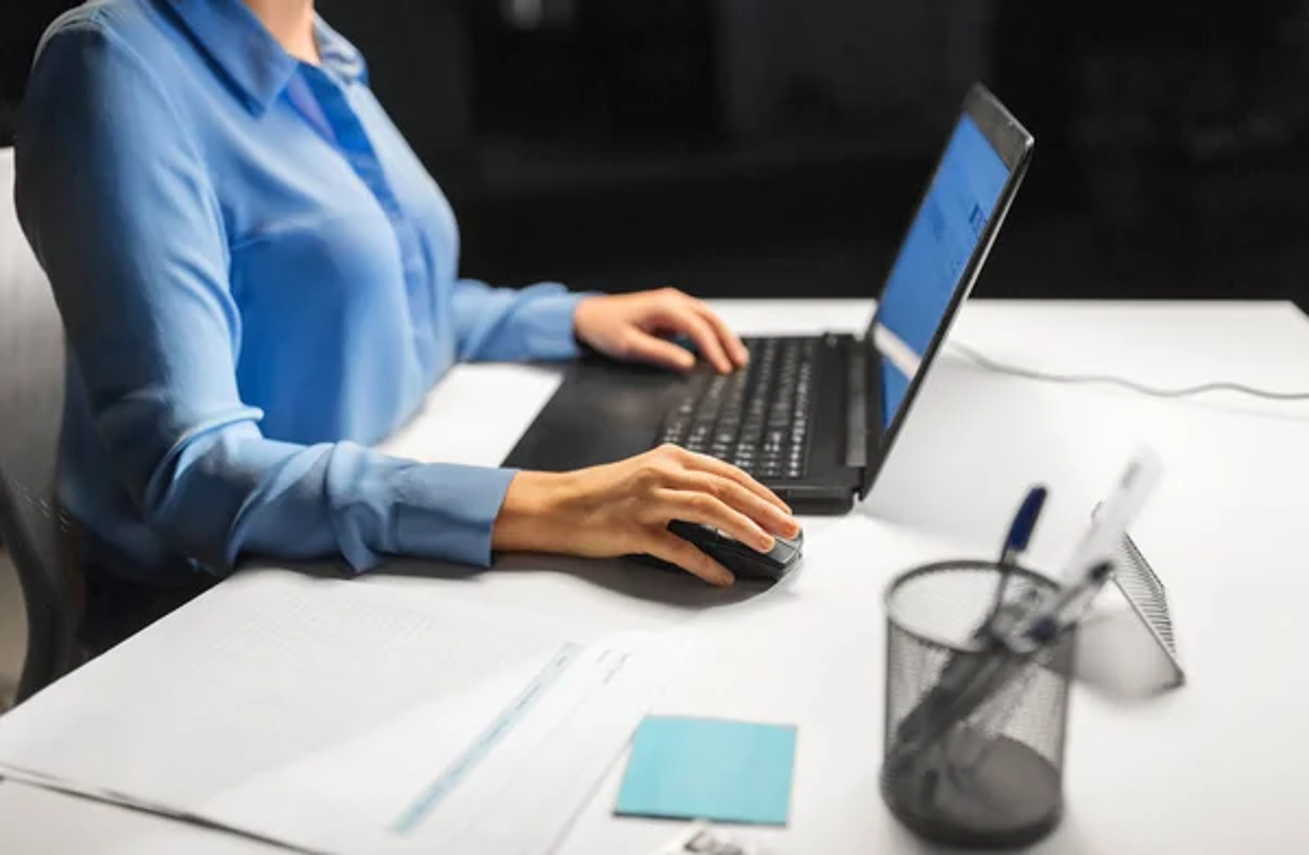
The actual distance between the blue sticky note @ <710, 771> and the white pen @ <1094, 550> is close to 21 cm.
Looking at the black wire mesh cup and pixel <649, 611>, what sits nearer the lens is the black wire mesh cup.
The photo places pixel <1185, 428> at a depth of 129 cm.
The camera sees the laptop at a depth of 139 cm.
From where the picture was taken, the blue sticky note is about 90 cm away.
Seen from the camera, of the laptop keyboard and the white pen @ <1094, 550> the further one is the laptop keyboard.
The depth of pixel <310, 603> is 106 cm.
